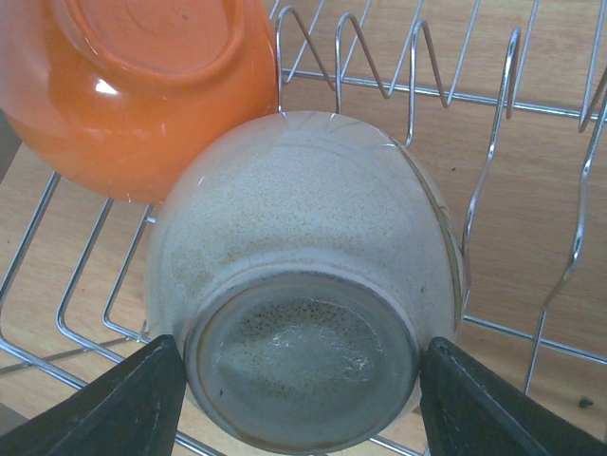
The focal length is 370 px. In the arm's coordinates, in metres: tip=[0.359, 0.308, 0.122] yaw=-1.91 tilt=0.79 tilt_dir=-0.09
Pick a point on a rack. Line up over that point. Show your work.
Rack: pixel (418, 32)
Spot straight below the gripper: (303, 357)
Error right in the picture ≈ 0.049 m
Error up in the picture ≈ 0.191 m
Picture right, in the arm's axes = (cos(yaw), sin(yaw)) = (cos(-1.91), sin(-1.91)) = (-0.333, -0.943)
Picture up, in the arm's axes = (-sin(yaw), cos(yaw)) = (0.943, -0.333)
Move = error right * picture right + error up * picture up = 0.049 * (-0.333, -0.943) + 0.191 * (0.943, -0.333) = (0.164, -0.110) m
Target = tip + move = (0.359, 0.308) + (0.164, -0.110) = (0.523, 0.198) m
Distance to move = sqrt(0.164^2 + (-0.110)^2) = 0.197 m
Already lined up (within 0.02 m)? 0.197 >= 0.02, so no
